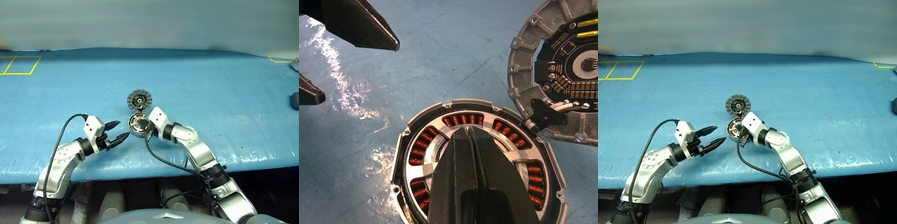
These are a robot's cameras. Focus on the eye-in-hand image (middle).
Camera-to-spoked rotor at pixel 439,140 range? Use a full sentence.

The z-distance from the camera to the spoked rotor at pixel 439,140 is 112 millimeters.

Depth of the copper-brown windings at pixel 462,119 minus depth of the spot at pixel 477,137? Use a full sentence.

The copper-brown windings at pixel 462,119 are more remote from the camera than the spot at pixel 477,137 by 39 millimeters.

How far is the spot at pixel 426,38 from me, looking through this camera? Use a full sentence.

The scene depth at the spot at pixel 426,38 is 240 millimeters.

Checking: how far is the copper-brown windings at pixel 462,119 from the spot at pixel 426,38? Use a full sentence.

A straight line from the copper-brown windings at pixel 462,119 to the spot at pixel 426,38 would be 159 millimeters long.

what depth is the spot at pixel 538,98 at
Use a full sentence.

Relative to the camera, the spot at pixel 538,98 sits at a depth of 116 millimeters.

